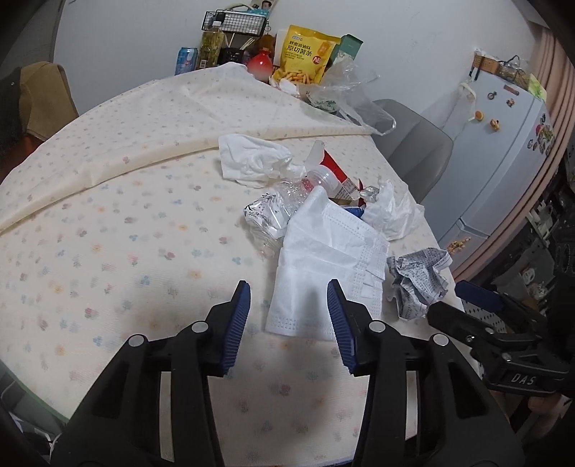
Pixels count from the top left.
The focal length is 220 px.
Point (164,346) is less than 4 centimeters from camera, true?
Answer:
No.
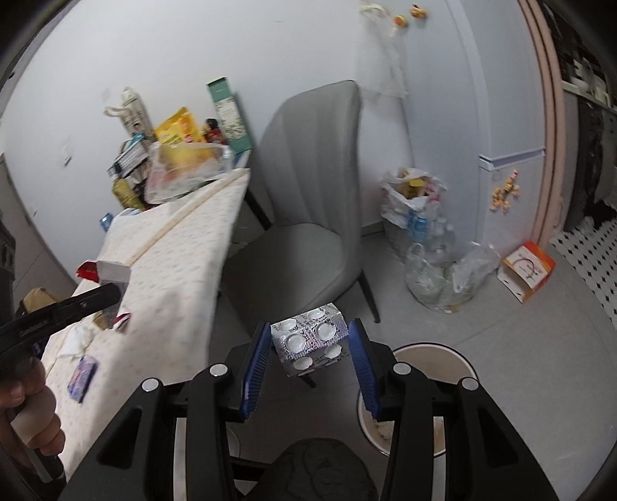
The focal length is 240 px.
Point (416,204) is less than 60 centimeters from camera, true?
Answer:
No.
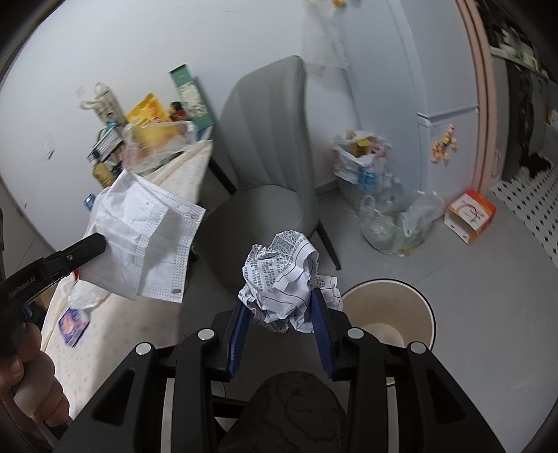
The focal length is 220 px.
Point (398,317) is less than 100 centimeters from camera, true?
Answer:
Yes.
